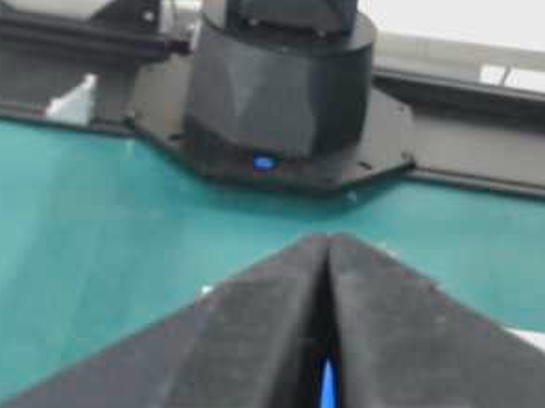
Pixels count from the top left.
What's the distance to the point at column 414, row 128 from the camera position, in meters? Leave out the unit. 0.825
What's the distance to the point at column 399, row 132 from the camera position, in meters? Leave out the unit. 0.788
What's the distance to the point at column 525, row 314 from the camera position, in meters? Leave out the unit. 0.655
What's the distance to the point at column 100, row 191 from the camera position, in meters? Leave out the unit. 0.708
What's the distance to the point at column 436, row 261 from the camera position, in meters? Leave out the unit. 0.693
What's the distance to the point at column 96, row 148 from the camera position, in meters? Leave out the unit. 0.752
